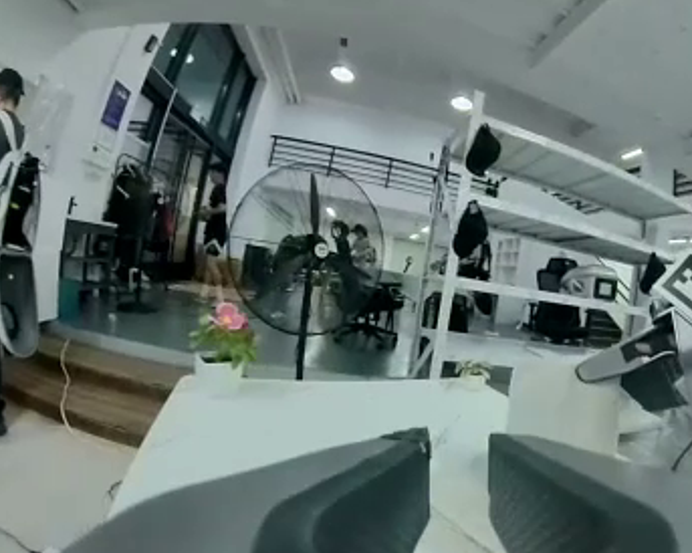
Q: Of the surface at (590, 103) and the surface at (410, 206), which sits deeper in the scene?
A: surface at (410, 206)
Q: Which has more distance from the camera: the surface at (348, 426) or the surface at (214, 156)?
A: surface at (214, 156)
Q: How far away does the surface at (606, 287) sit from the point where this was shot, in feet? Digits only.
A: 4.9
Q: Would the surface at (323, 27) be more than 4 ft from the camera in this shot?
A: Yep
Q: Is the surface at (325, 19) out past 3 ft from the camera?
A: Yep
